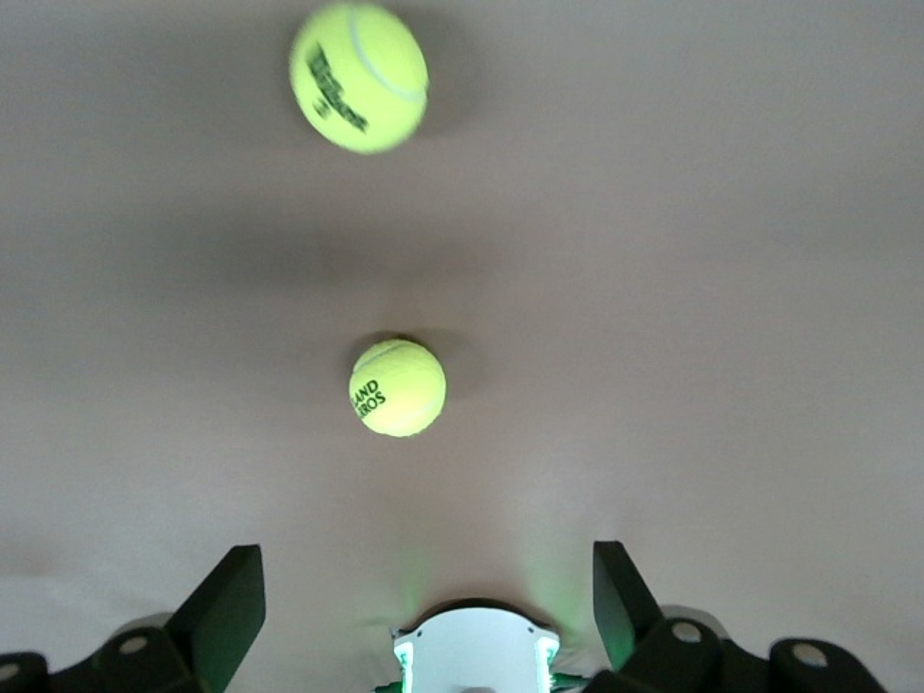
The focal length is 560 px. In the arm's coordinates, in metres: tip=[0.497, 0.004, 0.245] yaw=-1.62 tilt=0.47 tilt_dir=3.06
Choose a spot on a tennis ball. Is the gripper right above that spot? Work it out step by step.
Tennis ball: at (357, 68)
Where the gripper would land: (450, 236)
Offset right in the image ≈ -0.039 m
Offset up in the image ≈ 0.107 m
Image right, in the arm's axes = (cos(yaw), sin(yaw)) = (cos(-1.62), sin(-1.62)) = (-0.049, -0.999)
Image up, in the arm's axes = (-sin(yaw), cos(yaw)) = (0.999, -0.049)
Move = offset right × image right + offset up × image up = -0.039 × (-0.049, -0.999) + 0.107 × (0.999, -0.049) = (0.109, 0.034) m
Goal = tip + move = (0.497, 0.004) + (0.109, 0.034) = (0.606, 0.038) m
Distance to move = √(0.109² + 0.034²) = 0.114 m
Lined up (within 0.02 m)? 0.114 ≥ 0.02, so no
